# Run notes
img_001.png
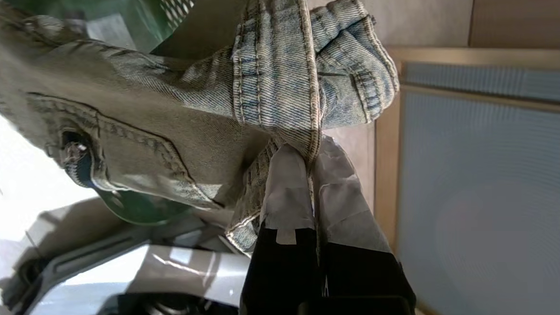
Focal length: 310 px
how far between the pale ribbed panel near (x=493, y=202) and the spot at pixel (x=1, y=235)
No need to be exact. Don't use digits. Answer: forty-six inches
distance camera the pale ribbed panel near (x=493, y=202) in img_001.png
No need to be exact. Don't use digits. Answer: thirty-four inches
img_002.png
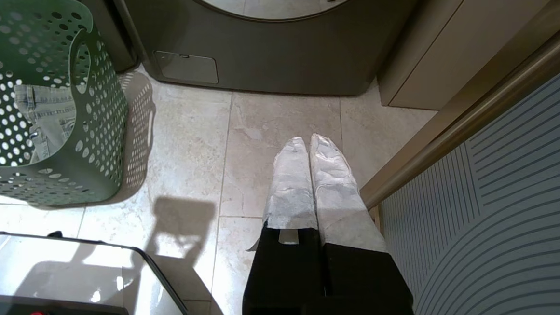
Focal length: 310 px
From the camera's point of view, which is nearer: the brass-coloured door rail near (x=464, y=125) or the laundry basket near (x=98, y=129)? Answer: the brass-coloured door rail
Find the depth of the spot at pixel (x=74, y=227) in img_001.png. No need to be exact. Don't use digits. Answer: twenty-seven inches
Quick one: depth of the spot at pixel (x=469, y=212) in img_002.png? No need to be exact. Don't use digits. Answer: seventeen inches
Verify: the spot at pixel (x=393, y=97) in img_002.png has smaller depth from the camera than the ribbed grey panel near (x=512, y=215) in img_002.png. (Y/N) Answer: N
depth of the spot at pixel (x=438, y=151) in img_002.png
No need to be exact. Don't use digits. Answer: fifteen inches
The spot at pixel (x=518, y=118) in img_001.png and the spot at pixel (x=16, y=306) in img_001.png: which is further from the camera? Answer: the spot at pixel (x=518, y=118) in img_001.png
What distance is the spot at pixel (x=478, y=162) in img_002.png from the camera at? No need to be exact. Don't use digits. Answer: sixteen inches
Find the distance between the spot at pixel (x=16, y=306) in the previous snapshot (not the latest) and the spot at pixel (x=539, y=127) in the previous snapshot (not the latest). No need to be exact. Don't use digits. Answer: forty-seven inches
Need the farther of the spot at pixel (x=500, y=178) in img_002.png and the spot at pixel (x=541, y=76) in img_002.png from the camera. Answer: the spot at pixel (x=500, y=178) in img_002.png
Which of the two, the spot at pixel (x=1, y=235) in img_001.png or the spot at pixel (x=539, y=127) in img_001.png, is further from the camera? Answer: the spot at pixel (x=539, y=127) in img_001.png
